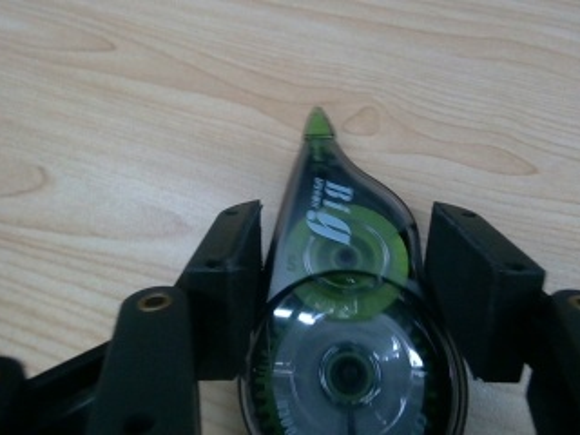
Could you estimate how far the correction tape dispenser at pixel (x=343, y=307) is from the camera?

7.8 cm

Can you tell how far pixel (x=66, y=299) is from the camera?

10.9 cm

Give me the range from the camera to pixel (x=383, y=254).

8.3 cm

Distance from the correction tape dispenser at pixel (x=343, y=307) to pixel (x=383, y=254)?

1.5 cm

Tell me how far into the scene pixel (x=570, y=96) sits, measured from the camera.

13.9 cm

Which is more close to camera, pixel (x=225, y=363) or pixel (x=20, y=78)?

Pixel (x=225, y=363)

